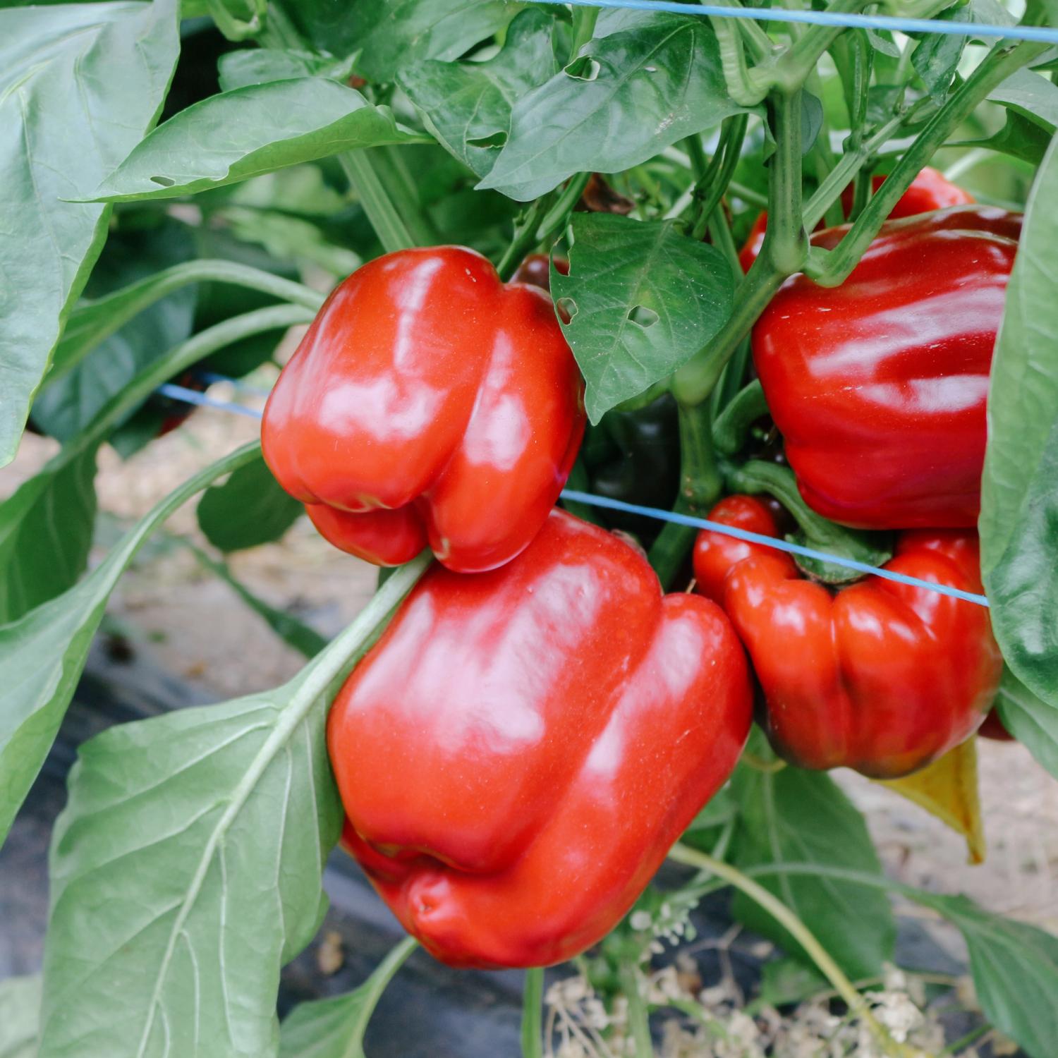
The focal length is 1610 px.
(1) How far does the leaf with holes @ [249, 137] lie from the point of view of this shot? Answer in millimeters.
Solution: 342
(2) Which one's nearer, point [652, 831] or the yellowing leaf @ [949, 793]?
Solution: point [652, 831]
(3) How far off is the ripe red pepper @ [533, 745] from whoever took this picture? Answer in millimeters.
Solution: 367
(4) What is the Euclidean distance between the leaf with holes @ [249, 137] and the thick green stalk @ [918, 158]? Answer in millimeters.
Solution: 144
(5) How far is the thick green stalk @ [918, 158] from me, looking through this camera? Answer in millimeters.
Solution: 347
(6) Report the depth value at point [726, 652]. Answer in millimeters.
Solution: 385
